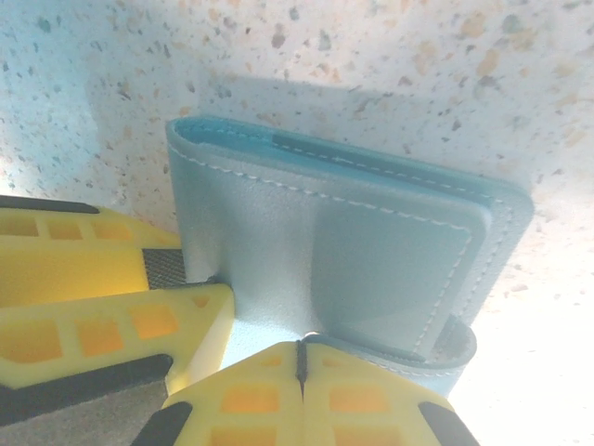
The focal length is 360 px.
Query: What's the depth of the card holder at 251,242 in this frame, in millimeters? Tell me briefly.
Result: 87 mm.
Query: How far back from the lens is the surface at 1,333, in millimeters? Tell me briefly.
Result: About 64 mm from the camera.
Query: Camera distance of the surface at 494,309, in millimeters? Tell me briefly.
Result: Roughly 95 mm from the viewpoint.
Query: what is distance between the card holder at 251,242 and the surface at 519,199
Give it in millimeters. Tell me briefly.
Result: Straight line: 59 mm.
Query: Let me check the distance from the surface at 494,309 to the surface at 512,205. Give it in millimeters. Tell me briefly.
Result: Best guess: 33 mm.
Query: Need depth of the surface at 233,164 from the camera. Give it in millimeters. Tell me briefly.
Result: I'd estimate 77 mm.
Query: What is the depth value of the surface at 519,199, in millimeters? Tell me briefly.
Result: Looks like 76 mm.
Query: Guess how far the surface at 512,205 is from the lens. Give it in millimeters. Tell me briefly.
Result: The surface at 512,205 sits about 76 mm away.
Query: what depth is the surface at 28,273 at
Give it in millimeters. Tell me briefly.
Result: 87 mm.
